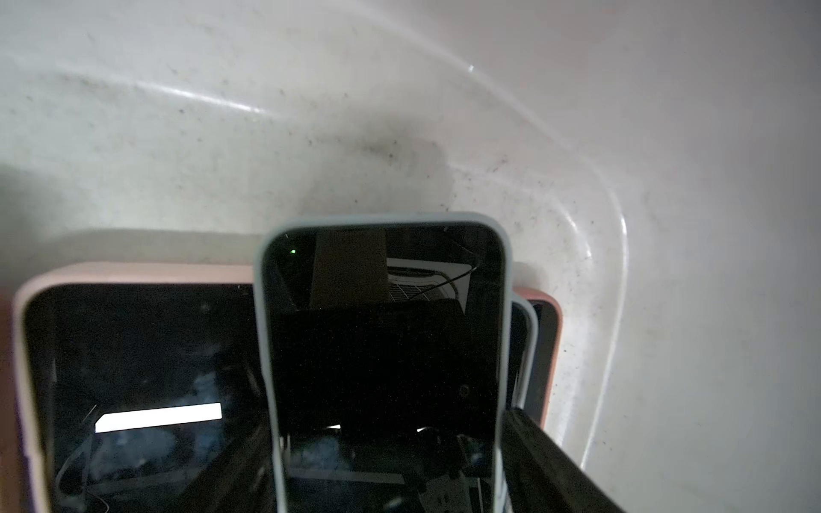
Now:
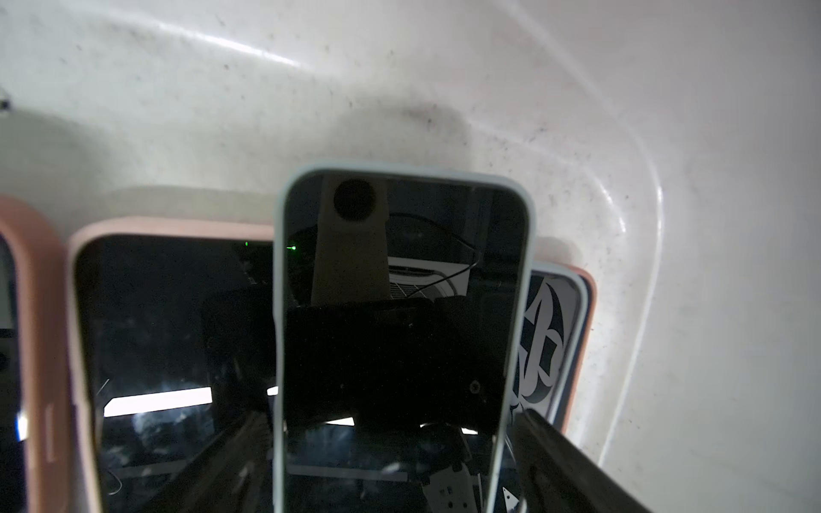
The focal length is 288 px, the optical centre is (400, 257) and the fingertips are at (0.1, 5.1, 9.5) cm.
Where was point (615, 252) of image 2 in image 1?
[584, 274]
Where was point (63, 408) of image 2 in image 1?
[14, 460]
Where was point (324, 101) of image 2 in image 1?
[283, 140]
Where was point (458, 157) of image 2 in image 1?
[422, 189]
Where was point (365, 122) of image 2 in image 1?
[326, 159]
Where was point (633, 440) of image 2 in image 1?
[607, 461]
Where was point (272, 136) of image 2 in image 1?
[231, 176]
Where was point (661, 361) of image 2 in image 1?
[631, 383]
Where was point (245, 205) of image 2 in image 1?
[206, 245]
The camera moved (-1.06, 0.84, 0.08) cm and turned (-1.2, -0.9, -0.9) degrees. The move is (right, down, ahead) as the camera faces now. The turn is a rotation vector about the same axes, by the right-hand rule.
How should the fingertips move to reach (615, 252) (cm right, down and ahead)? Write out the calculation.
Same point in image 1: (584, 274)
Lens distortion: small
Without the rotation = (584, 274) rotated by (1.2, 0.9, 0.9) degrees = (590, 271)
Disparity in x = 590 - 615 = -25 px
Pixels from centre = 590 - 400 = 190 px
Depth = (focal length * move right - pixels from centre * move ahead) / disparity = (288 * (-1.06) - 190 * 0.08) / (-25) = (-305.28 - 15.2) / (-25) = -320.48 / (-25) = 12.8 cm
Right of the camera = (x - centre x) * depth / focal length = (615 - 400) * 12.8 / 288 = 9.6 cm
Down from the camera = (y - centre y) * depth / focal length = (252 - 257) * 12.8 / 288 = -0.2 cm
Offset = (right, down, depth) - fingertips = (9.6, -0.2, 12.8) - (0.1, 5.1, 9.5) = (9.5, -5.3, 3.3) cm
Would the fingertips close on that exact spot? no
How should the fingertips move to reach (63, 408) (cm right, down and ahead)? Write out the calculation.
Same point in image 1: (14, 460)
Lens distortion: small
Without the rotation = (14, 460) rotated by (1.2, 0.9, 0.9) degrees = (29, 441)
Disparity in x = 29 - 63 = -34 px
Pixels from centre = 29 - 400 = -371 px
Depth = (focal length * move right - pixels from centre * move ahead) / disparity = (288 * (-1.06) - (-371) * 0.08) / (-34) = (-305.28 - (-29.68)) / (-34) = -275.6 / (-34) = 8.1 cm
Right of the camera ~ -9.5 cm
Down from the camera ~ 4.0 cm
Offset = (right, down, depth) - fingertips = (-9.5, 4.0, 8.1) - (0.1, 5.1, 9.5) = (-9.6, -1.1, -1.4) cm
Would the fingertips close on that exact spot? no
